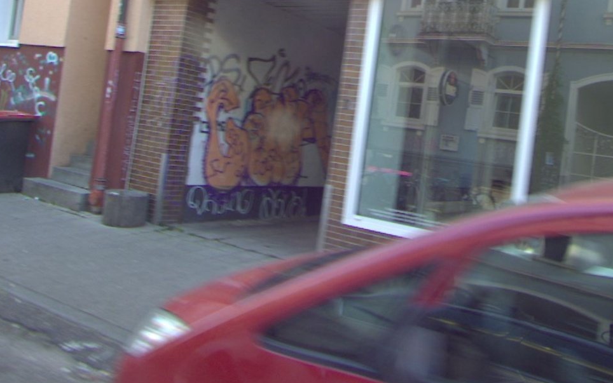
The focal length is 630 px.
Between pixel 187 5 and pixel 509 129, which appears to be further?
pixel 509 129

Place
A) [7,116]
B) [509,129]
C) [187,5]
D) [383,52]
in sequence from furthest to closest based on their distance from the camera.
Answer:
[509,129]
[7,116]
[187,5]
[383,52]

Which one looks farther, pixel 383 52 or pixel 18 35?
pixel 18 35

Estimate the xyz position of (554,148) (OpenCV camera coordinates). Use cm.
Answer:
(424, -69, 1041)

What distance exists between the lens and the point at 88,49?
9.03 metres

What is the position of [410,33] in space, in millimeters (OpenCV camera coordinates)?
(1130, -1654, 6625)

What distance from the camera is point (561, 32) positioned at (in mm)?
8161

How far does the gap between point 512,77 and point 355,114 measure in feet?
14.9

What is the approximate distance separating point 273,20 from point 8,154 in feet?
12.8

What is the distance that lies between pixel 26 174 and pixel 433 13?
19.8 ft

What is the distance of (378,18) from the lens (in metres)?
6.02

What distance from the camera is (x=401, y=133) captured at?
269 inches

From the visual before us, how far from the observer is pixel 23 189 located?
8.75m

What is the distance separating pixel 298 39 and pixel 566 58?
456 centimetres

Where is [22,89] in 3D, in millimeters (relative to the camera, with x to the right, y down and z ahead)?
(-4069, -1425, 9295)

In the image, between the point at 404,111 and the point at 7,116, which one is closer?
the point at 404,111

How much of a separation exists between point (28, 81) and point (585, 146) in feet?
28.5

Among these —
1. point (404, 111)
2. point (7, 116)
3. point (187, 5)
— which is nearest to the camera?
point (404, 111)

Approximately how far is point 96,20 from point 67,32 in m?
0.49

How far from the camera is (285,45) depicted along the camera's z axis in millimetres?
9214

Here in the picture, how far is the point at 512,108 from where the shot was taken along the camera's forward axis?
9.91m

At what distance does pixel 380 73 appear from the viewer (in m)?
6.29

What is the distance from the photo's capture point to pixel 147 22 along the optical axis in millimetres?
7896
